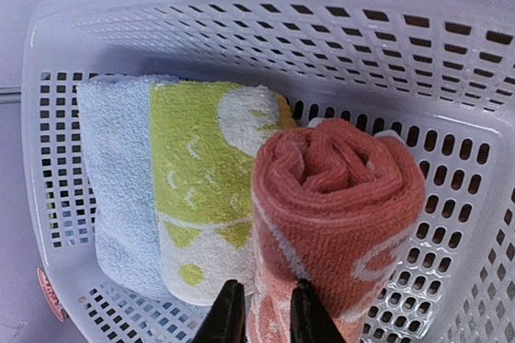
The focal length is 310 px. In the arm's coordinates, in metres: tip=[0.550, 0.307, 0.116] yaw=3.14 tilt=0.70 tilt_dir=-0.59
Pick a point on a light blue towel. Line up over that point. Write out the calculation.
Light blue towel: at (113, 102)
Where the gripper would land: (270, 290)
Offset right in the picture ≈ -0.138 m
Offset up in the picture ≈ 0.067 m
Picture right, in the arm's axes = (cos(yaw), sin(yaw)) = (cos(3.14), sin(3.14)) = (-1.000, 0.002)
Picture up, in the arm's axes = (-sin(yaw), cos(yaw)) = (-0.002, -1.000)
Move = offset right · picture right + offset up · picture up = -0.138 · (-1.000, 0.002) + 0.067 · (-0.002, -1.000) = (0.138, -0.067) m
New position = tip + move = (0.550, 0.307) + (0.138, -0.067) = (0.688, 0.240) m
Length of the move = √(0.138² + (-0.067)²) = 0.153 m
Lined up already (within 0.02 m)? 0.153 ≥ 0.02, so no
